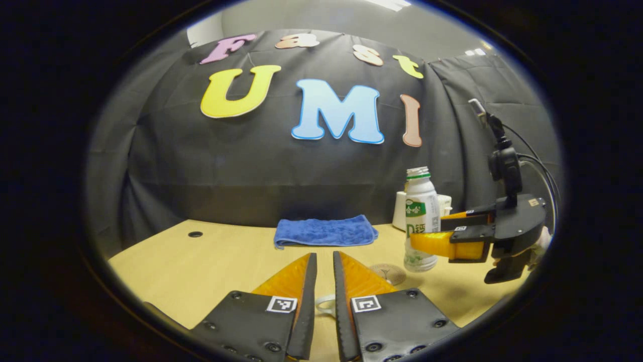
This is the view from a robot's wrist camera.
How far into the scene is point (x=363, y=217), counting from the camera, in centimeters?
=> 62.7 cm
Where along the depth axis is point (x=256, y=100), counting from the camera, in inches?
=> 20.7 in
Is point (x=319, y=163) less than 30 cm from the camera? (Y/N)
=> N
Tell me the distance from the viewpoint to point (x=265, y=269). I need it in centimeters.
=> 32.0 cm
